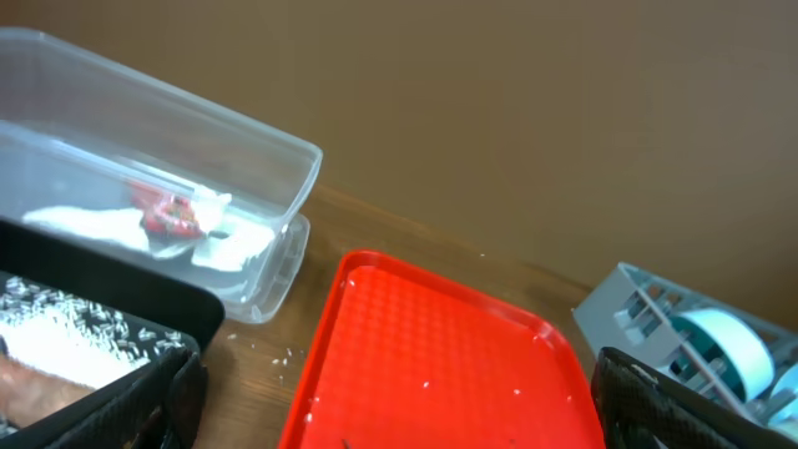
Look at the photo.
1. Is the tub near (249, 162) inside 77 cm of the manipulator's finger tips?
yes
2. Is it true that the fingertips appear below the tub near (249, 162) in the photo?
yes
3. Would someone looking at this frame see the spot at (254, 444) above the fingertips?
no
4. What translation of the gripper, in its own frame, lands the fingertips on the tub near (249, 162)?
16.8 cm left; 6.4 cm down; 36.7 cm forward
